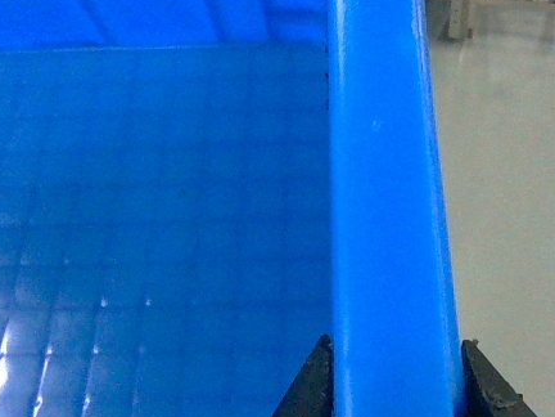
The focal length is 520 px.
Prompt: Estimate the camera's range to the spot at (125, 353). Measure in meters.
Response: 0.231

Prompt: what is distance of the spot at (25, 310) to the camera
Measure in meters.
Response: 0.247

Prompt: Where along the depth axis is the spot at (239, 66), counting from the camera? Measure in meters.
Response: 0.281

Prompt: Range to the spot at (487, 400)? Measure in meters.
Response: 0.071

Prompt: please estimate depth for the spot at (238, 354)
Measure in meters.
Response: 0.224

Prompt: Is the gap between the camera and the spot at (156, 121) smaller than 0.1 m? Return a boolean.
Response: false

